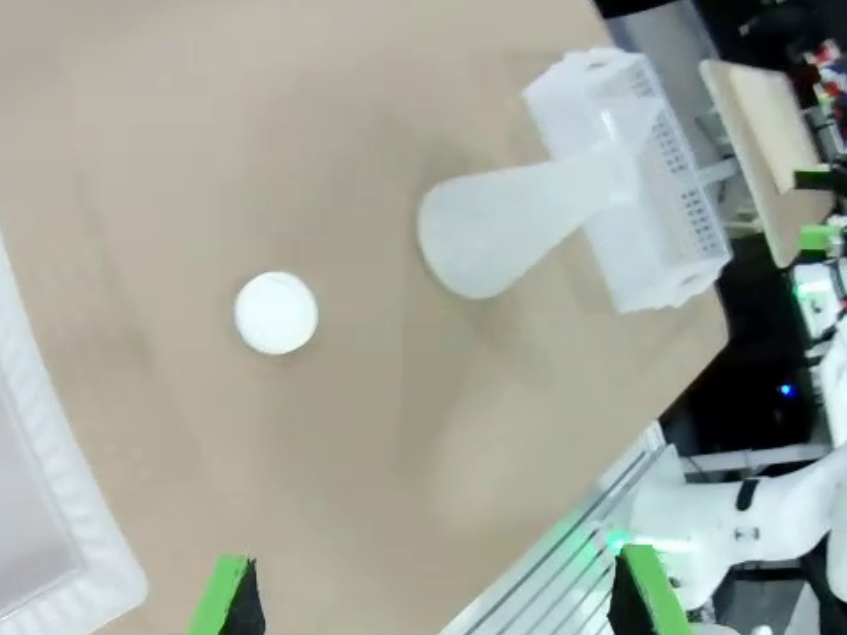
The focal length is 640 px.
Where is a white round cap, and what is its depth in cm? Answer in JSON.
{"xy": [276, 308], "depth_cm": 40.1}
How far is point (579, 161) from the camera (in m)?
0.416
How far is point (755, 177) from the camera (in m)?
1.507
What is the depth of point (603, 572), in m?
0.821
